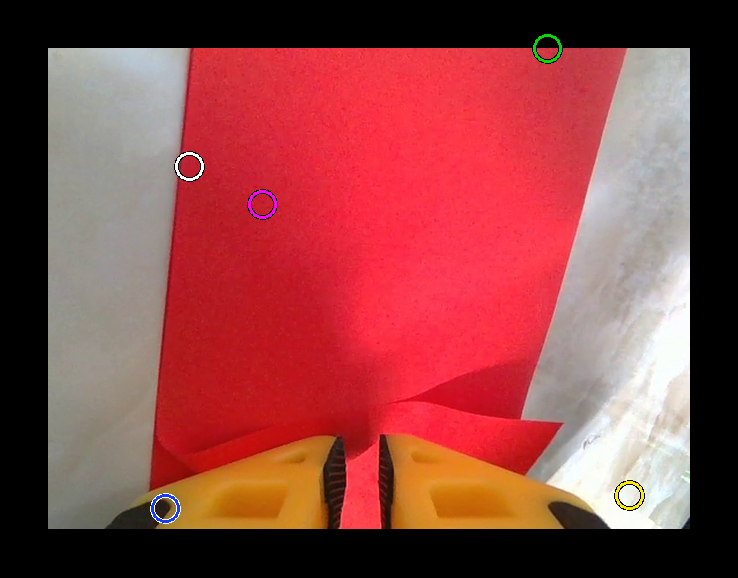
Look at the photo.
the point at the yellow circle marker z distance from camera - 24cm.
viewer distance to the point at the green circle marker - 10cm.
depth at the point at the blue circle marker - 6cm.
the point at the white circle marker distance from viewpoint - 6cm.
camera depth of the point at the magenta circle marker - 7cm.
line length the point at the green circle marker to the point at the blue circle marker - 11cm.
